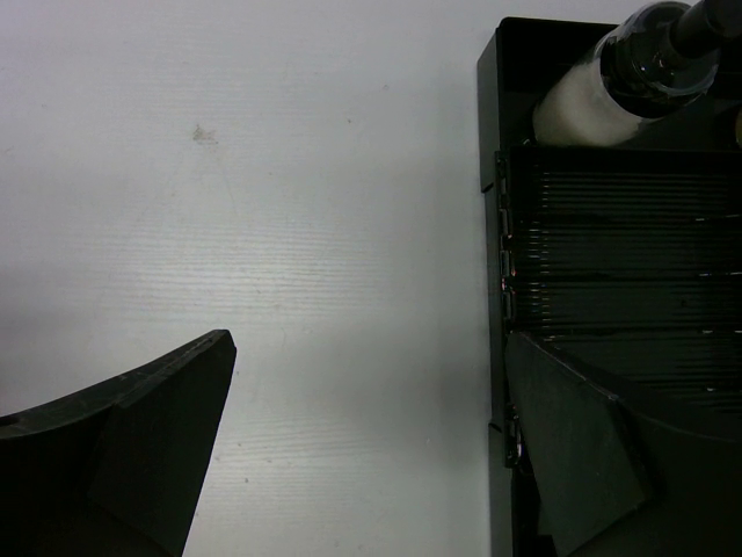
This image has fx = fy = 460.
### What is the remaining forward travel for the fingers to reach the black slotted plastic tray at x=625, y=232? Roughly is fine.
0.17 metres.

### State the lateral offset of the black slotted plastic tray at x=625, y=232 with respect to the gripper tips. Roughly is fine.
Right 0.20 metres.

